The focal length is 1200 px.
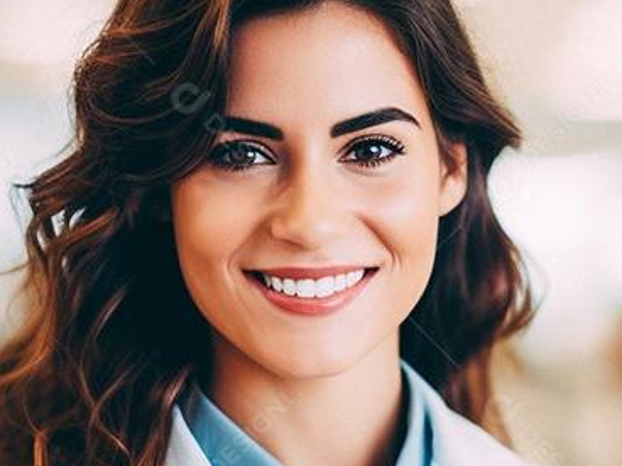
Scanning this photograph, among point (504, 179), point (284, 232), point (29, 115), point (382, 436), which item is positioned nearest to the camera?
point (284, 232)

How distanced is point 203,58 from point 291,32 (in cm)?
9

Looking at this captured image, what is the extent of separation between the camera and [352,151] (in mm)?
1232

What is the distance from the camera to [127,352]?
1.36 m

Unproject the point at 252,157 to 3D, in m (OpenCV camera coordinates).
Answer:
(-0.06, -0.08, 1.22)

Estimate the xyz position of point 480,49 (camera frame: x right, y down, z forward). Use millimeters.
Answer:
(220, -236, 1552)

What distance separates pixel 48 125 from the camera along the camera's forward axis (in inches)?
320

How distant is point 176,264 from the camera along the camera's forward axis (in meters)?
1.40

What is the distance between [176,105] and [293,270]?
0.65ft

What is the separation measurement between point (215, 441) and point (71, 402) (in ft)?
0.60

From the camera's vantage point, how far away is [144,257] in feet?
4.52

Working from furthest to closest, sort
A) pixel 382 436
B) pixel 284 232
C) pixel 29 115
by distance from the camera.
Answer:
pixel 29 115
pixel 382 436
pixel 284 232

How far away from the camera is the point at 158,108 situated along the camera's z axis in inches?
48.1

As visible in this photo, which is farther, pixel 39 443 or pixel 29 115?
pixel 29 115

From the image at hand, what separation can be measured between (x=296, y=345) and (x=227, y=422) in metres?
0.16

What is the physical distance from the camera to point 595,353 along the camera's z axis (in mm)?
10993

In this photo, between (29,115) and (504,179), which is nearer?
(504,179)

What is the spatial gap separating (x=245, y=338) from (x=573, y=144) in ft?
33.6

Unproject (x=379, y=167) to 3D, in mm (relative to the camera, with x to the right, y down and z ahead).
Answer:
(71, -67, 1239)

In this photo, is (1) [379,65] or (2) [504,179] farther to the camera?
(2) [504,179]

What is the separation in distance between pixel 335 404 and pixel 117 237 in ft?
1.00

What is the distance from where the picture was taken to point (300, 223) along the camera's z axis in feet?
3.78

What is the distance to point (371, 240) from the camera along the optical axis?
1221 mm
